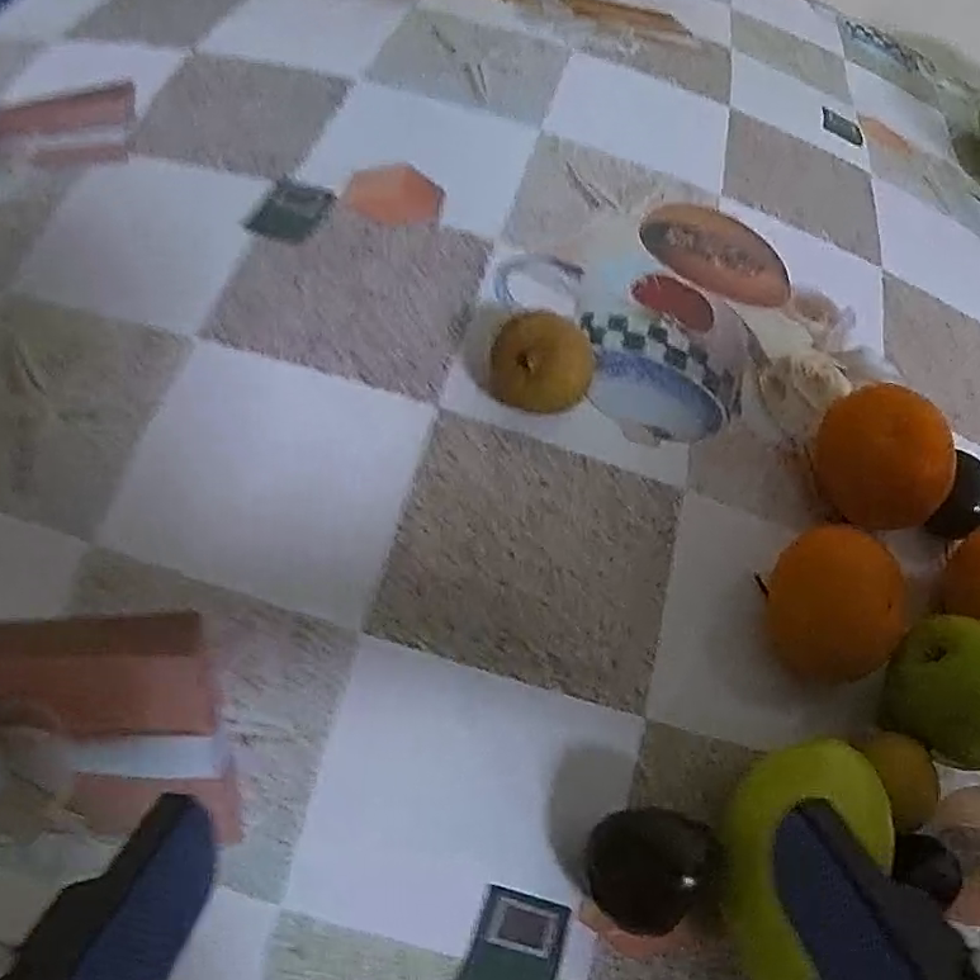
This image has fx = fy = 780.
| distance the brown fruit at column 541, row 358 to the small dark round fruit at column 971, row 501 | 0.134 m |
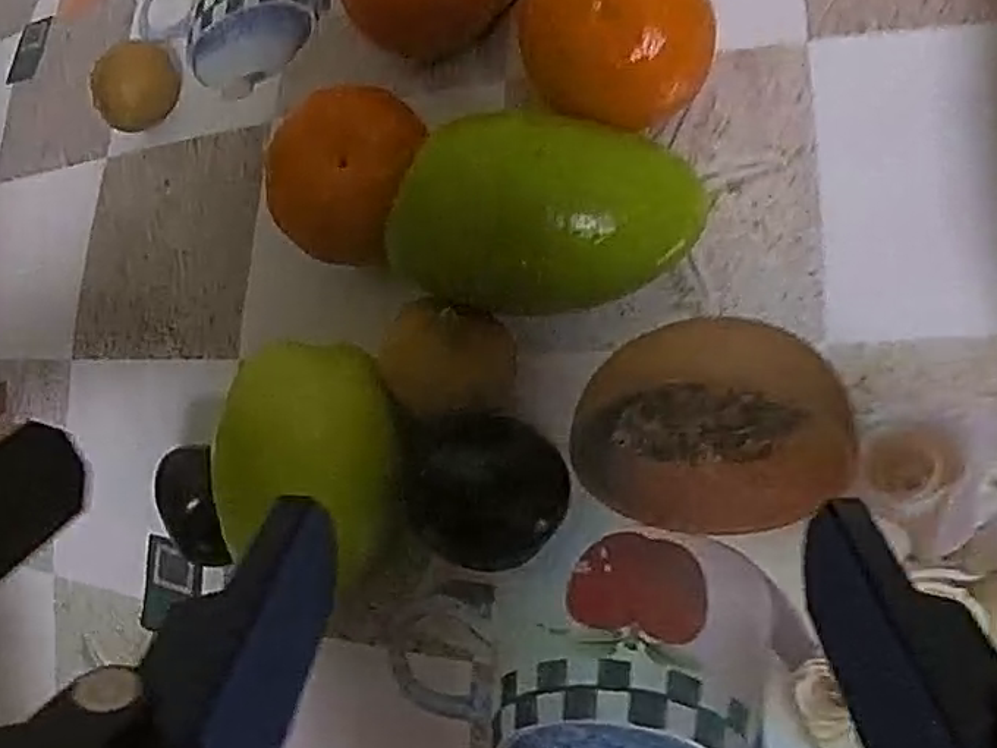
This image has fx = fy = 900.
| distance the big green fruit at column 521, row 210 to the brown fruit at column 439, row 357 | 0.031 m |
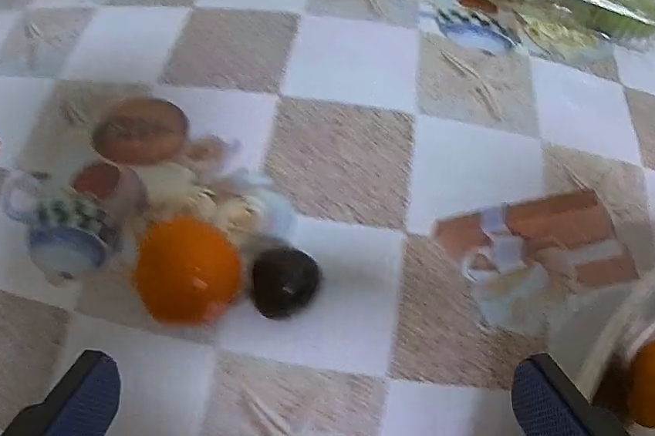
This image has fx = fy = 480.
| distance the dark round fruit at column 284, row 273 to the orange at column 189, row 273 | 0.035 m |
